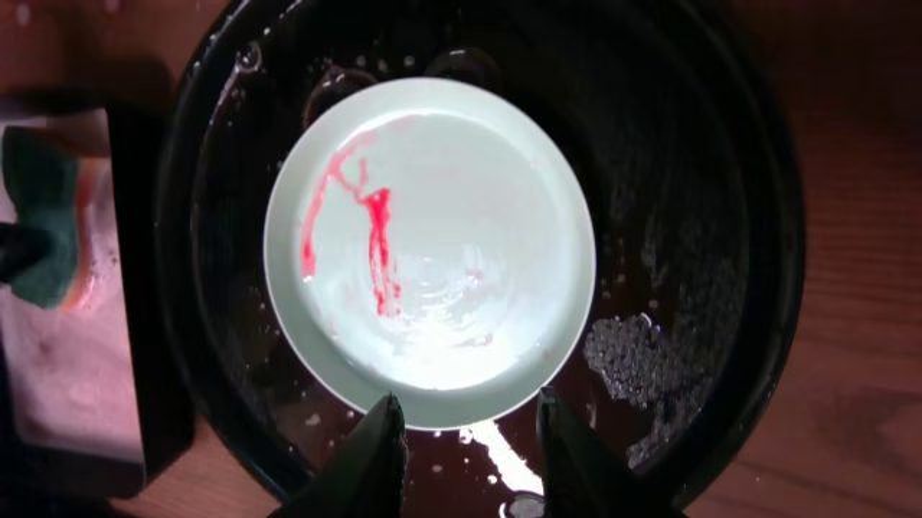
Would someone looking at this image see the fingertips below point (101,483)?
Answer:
No.
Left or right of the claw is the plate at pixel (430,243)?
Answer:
Left.
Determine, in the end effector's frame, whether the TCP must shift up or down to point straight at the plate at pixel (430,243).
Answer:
Down.
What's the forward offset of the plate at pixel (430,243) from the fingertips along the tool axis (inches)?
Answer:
6.6 in.
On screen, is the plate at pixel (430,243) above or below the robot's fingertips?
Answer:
Above.
